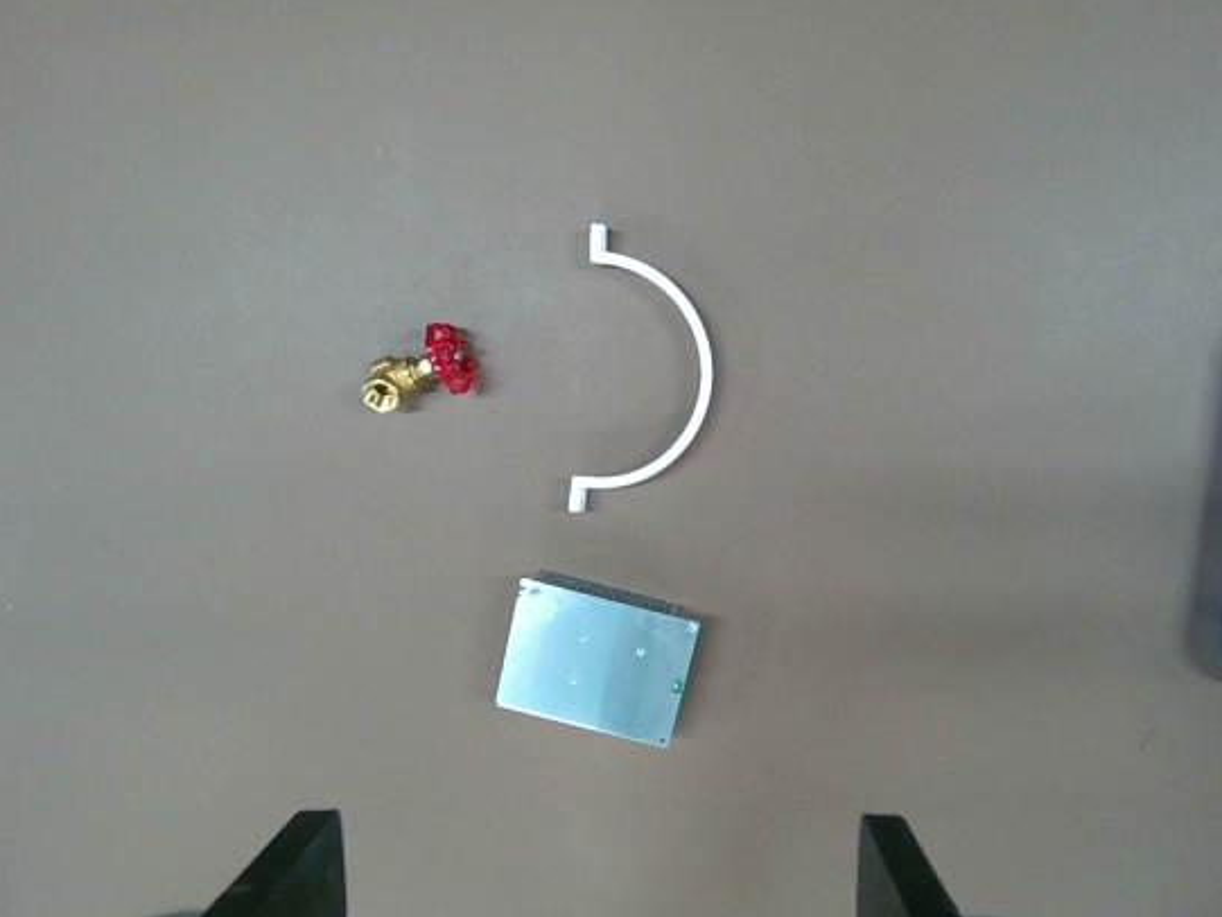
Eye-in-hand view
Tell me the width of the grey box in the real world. ~0.131m
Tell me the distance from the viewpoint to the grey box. ~0.626m
